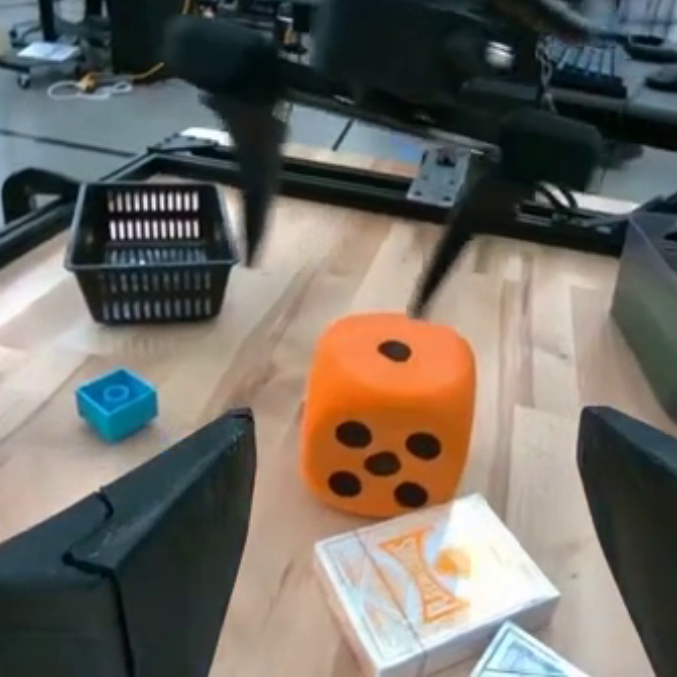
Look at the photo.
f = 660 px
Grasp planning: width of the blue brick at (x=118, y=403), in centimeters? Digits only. 3.7
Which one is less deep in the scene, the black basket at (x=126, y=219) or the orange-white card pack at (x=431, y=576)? orange-white card pack
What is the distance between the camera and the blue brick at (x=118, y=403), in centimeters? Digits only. 36.6
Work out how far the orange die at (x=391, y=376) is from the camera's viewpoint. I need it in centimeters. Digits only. 30.6
